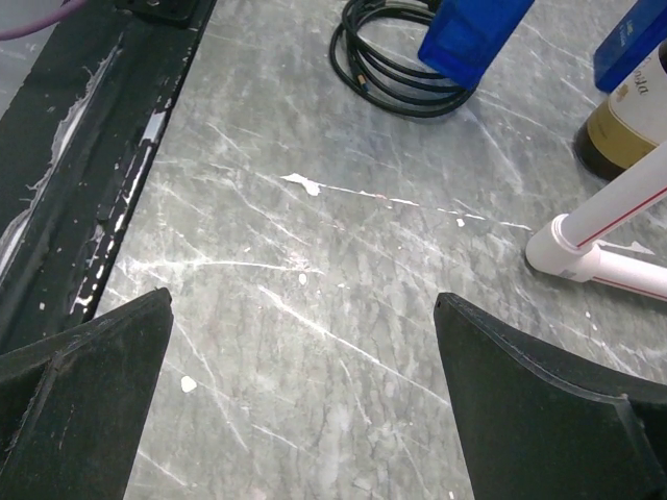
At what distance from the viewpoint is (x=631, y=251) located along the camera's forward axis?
1.302 feet

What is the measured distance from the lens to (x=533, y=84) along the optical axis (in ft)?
1.54

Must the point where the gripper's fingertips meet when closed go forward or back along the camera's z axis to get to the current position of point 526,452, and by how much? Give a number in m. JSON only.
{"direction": "back", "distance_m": 0.063}

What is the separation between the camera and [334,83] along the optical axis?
0.42m

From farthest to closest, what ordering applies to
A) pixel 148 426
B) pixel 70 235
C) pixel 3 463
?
pixel 70 235 → pixel 148 426 → pixel 3 463

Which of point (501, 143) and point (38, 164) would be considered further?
point (501, 143)

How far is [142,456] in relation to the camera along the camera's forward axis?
0.27m

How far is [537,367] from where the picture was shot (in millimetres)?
86

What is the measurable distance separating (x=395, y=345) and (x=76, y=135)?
0.29 m

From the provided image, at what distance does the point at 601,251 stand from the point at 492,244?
79mm

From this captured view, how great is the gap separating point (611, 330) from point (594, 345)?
0.02 metres

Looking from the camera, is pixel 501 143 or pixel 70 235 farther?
pixel 501 143

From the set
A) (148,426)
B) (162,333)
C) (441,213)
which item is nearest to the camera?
(162,333)

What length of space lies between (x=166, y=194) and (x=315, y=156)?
12.5 centimetres

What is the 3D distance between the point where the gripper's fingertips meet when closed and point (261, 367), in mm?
168

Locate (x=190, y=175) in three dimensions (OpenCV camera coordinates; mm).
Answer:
(-114, -59, 354)

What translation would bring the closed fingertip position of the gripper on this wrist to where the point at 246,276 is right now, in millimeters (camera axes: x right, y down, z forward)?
(-52, 1, 178)

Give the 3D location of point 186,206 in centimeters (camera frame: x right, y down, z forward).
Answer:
(-11.3, -3.3, 34.2)

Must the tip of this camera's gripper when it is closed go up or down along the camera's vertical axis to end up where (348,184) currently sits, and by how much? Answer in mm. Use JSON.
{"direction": "up", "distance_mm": 72}

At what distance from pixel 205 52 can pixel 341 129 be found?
147 mm

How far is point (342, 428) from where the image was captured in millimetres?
294

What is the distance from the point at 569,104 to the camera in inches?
18.32

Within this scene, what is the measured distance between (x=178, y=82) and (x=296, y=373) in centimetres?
27.1

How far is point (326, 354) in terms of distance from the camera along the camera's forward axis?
12.31 inches

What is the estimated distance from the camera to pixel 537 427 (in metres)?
0.08

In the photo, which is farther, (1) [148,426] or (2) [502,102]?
(2) [502,102]

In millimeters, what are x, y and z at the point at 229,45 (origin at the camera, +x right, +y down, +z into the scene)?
(-98, -194, 422)
